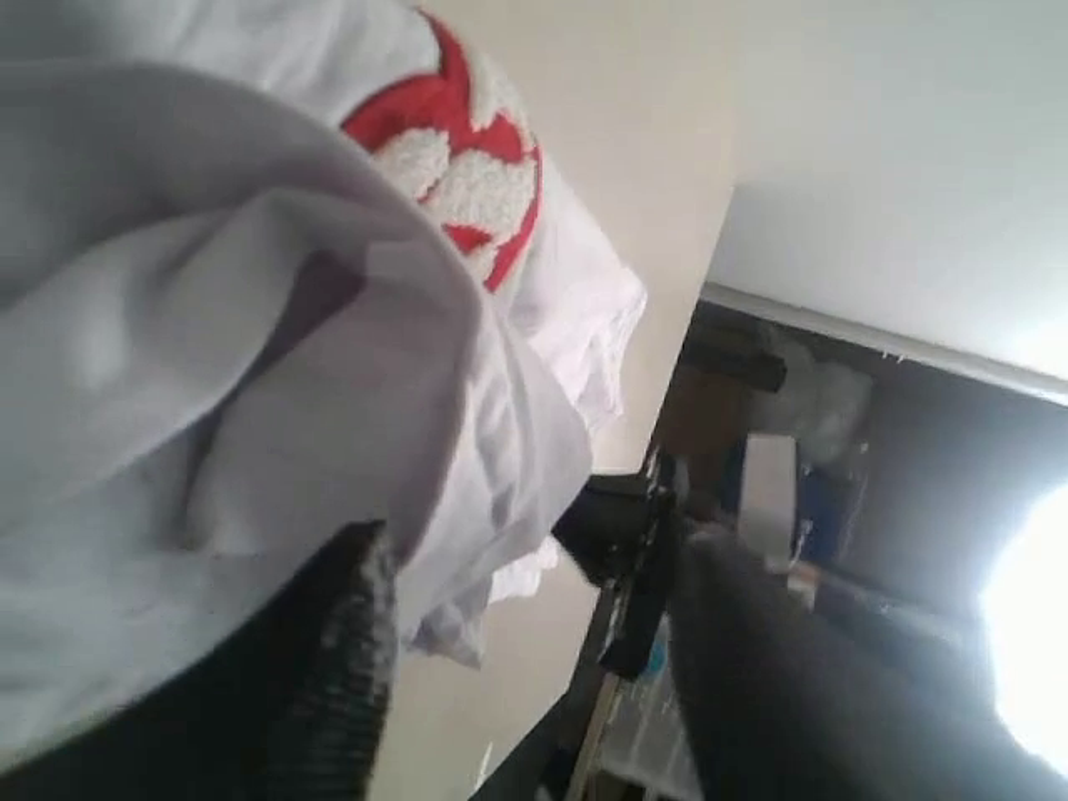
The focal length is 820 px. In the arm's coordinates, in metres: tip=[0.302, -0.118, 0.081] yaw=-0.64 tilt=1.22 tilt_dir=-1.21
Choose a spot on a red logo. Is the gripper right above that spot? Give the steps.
Red logo: pixel (451, 159)
Where the gripper would land: (21, 367)
Error right in the image ~ 0.076 m
Error up in the image ~ 0.005 m
Image right, in the arm's axes = (cos(yaw), sin(yaw)) = (cos(-0.64), sin(-0.64)) = (0.802, -0.597)
Image up, in the arm's axes = (-sin(yaw), cos(yaw)) = (0.597, 0.802)
Move = error right * image right + error up * image up = 0.076 * (0.802, -0.597) + 0.005 * (0.597, 0.802) = (0.064, -0.041) m
Target = tip + move = (0.302, -0.118) + (0.064, -0.041) = (0.366, -0.159) m
Distance to move = sqrt(0.064**2 + (-0.041)**2) = 0.076 m
Lined up (within 0.02 m)? 0.076 >= 0.02, so no
